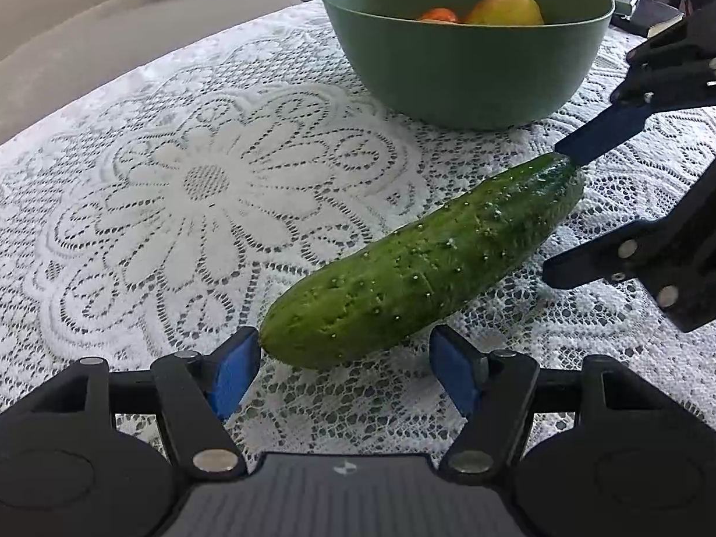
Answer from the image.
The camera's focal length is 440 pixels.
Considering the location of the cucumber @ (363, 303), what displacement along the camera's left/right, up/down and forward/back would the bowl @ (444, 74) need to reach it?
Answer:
Left by 1.8 in, down by 4.0 in, back by 2.9 in
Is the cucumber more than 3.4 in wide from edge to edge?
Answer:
Nope
